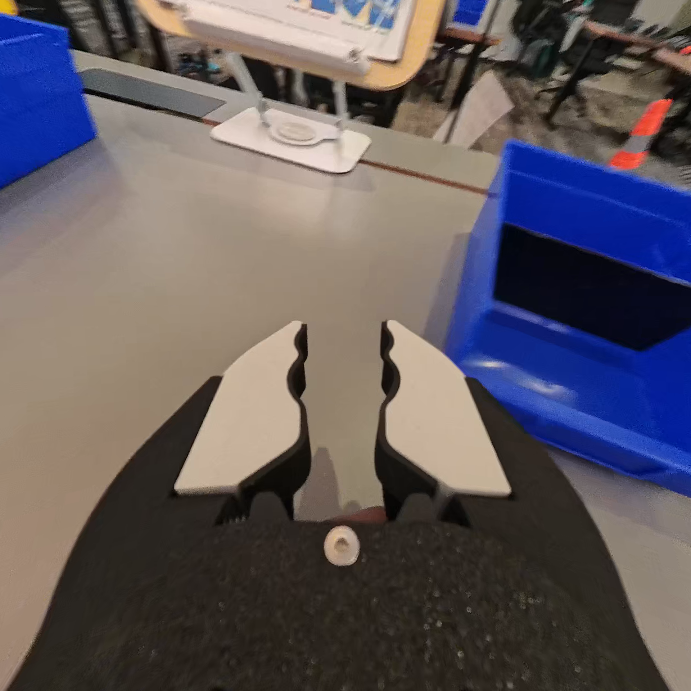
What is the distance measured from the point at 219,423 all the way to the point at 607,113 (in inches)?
243.05

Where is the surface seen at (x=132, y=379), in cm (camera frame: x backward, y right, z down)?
(-20.8, -15.3, 2.4)

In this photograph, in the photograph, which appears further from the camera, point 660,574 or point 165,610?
point 660,574

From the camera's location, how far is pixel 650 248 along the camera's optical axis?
0.329 metres

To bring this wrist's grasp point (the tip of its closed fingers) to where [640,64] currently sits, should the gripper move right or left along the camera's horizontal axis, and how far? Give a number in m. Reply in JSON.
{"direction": "right", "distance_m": 4.592}

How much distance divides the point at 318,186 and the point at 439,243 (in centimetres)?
18.6

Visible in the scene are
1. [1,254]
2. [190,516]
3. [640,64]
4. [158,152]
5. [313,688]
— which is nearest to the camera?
[313,688]

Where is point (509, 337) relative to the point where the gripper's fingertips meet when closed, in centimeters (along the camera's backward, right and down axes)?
(-13.8, 16.0, 0.2)

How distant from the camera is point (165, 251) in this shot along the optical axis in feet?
0.940

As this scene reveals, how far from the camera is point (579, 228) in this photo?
1.123 feet

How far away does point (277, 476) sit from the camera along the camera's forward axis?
2.67 inches

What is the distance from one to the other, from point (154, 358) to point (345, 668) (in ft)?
0.771

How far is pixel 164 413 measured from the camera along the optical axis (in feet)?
0.647

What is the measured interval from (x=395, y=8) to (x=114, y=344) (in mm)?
430

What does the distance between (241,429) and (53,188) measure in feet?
1.411

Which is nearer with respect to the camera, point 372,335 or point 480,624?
point 480,624

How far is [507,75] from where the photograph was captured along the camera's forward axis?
14.838 ft

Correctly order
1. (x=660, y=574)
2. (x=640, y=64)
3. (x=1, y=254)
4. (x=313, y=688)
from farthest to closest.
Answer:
(x=640, y=64)
(x=1, y=254)
(x=660, y=574)
(x=313, y=688)

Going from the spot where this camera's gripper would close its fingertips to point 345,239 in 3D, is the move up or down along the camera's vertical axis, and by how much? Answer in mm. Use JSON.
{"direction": "up", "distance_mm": 116}

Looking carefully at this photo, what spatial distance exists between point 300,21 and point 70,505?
48.0 centimetres

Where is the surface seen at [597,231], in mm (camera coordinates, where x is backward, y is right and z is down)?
(-339, 295, -133)

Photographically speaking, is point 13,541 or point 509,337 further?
point 509,337

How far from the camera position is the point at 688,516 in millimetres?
206

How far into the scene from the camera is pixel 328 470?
19.1cm

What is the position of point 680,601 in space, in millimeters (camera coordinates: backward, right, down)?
(-175, 202, 155)

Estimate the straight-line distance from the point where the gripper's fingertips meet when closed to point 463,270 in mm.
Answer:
240

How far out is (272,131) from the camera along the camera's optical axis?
464 mm
